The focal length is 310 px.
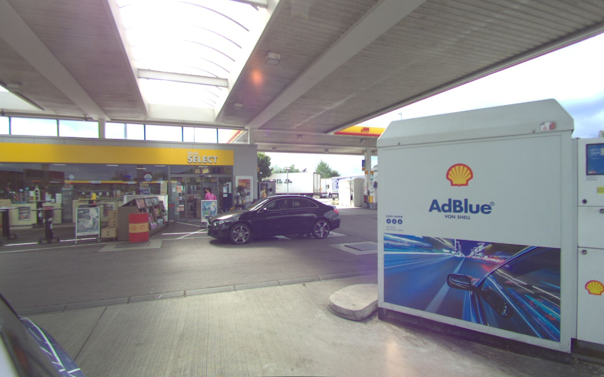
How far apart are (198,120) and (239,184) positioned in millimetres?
3791

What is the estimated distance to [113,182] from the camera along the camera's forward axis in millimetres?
22059

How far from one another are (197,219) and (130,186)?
30.8 feet

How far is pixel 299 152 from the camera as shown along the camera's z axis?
29203 millimetres

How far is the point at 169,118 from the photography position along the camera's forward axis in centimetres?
1528

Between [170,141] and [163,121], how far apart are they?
1.06 meters

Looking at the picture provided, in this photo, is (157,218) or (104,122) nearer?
(157,218)

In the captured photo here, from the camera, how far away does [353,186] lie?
89.2ft

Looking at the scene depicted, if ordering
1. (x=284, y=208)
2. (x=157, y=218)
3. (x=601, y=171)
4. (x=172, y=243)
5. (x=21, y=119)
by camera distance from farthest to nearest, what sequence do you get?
(x=21, y=119) → (x=157, y=218) → (x=284, y=208) → (x=172, y=243) → (x=601, y=171)

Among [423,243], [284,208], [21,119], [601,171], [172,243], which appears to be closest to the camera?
[601,171]

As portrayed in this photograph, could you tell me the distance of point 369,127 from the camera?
2048cm

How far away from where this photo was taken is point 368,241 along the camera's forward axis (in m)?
9.68

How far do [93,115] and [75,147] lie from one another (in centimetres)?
171

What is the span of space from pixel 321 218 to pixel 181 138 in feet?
31.0

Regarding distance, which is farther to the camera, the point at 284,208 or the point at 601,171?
the point at 284,208

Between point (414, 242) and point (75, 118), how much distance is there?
15648mm

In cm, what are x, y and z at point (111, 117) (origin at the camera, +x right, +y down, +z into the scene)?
(-869, -319, 1470)

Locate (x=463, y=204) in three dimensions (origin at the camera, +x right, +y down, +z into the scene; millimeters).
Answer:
(1663, 160, 3135)

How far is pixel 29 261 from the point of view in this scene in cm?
739

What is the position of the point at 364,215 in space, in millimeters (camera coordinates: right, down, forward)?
(4163, 1658, 19373)

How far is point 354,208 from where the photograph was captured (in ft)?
87.4

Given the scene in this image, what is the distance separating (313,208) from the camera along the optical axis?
414 inches

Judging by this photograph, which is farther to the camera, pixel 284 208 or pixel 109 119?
pixel 109 119
